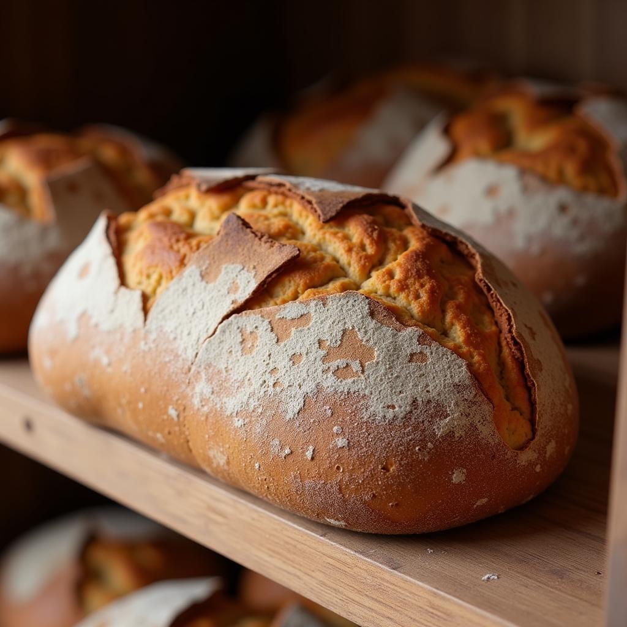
The blurred bread loaf at x=359, y=123 is how far from the camera (inches)? Return JSON.
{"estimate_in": 39.3}
Planning a pinch grasp on the loaf of bread at x=311, y=350: how wide is it (inches)? Return JSON.
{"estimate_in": 5.8}
Please report the distance between the lens and the loaf of bread at x=311, y=350. I need it in inches. Return JSON.
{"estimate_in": 22.7}
